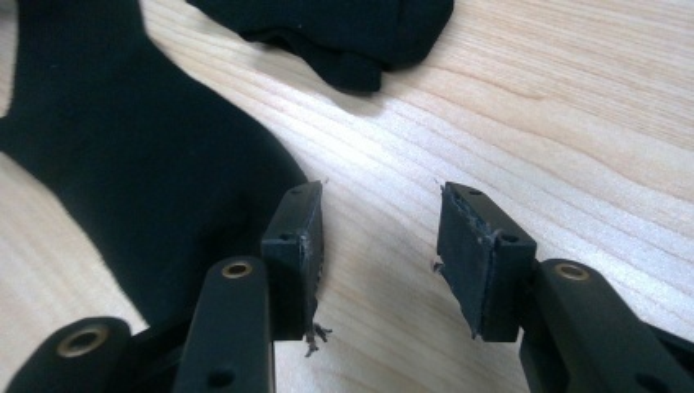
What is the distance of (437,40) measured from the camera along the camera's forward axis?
0.158 metres

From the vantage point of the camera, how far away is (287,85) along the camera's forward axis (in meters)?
0.162

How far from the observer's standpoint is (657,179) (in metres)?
0.120

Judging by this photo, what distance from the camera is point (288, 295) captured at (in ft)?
0.249

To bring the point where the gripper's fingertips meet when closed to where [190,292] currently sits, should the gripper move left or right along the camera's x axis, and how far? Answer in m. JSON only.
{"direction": "left", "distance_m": 0.055}

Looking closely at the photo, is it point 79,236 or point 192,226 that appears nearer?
point 192,226

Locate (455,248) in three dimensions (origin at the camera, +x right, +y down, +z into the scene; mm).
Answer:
(27, 13, 87)

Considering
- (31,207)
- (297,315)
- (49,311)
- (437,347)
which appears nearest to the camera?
(297,315)

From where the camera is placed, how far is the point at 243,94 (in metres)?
0.164

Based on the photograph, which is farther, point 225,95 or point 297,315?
point 225,95

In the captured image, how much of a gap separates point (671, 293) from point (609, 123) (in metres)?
0.061

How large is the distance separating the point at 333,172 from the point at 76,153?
4.67 inches

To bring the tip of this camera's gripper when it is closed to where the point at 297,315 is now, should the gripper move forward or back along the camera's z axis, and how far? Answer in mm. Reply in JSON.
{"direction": "back", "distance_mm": 35}

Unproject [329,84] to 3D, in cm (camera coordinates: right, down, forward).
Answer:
(-0.7, -5.0, 15.8)

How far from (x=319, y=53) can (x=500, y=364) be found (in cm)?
13.1

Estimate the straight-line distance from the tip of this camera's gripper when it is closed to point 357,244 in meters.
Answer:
0.019

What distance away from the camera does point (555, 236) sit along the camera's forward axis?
0.118 metres

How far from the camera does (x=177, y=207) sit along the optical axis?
13.8cm

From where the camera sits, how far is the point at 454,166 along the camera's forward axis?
0.134 m

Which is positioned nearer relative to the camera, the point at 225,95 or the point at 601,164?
the point at 601,164

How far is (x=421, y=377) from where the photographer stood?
10.8 centimetres

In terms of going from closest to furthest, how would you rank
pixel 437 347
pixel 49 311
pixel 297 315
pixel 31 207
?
pixel 297 315 < pixel 437 347 < pixel 49 311 < pixel 31 207

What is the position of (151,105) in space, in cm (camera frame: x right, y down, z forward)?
(-9.0, -4.2, 16.4)

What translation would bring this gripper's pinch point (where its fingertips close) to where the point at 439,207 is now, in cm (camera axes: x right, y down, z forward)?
(2.5, -0.3, 1.6)

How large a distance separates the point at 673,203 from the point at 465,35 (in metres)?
0.101

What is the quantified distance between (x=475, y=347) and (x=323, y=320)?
0.049 meters
